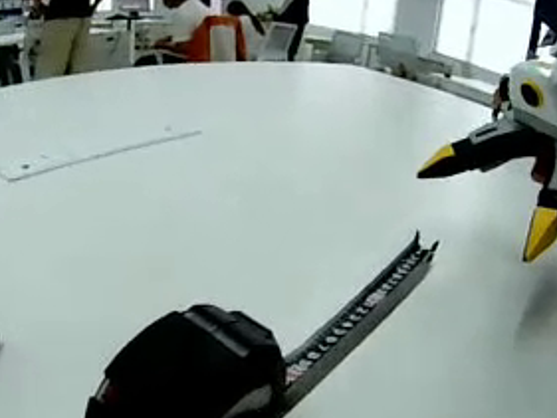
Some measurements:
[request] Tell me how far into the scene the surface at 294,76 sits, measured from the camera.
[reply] 1.21 meters.
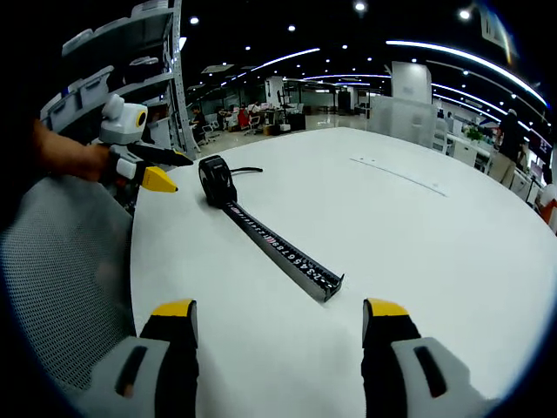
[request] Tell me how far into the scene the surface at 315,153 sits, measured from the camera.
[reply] 0.55 meters.
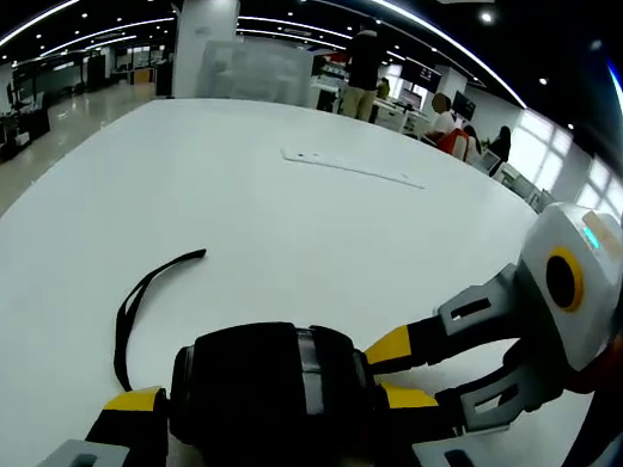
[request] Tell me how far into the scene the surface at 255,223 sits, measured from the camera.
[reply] 0.25 meters.
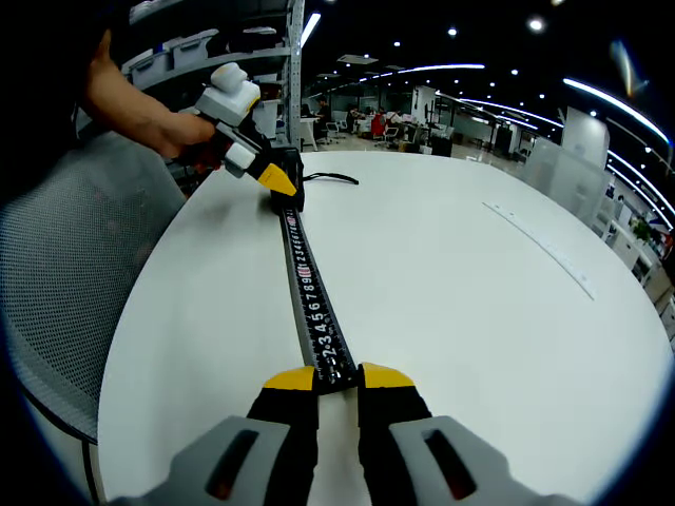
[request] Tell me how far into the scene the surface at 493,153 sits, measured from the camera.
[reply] 4.47 meters.
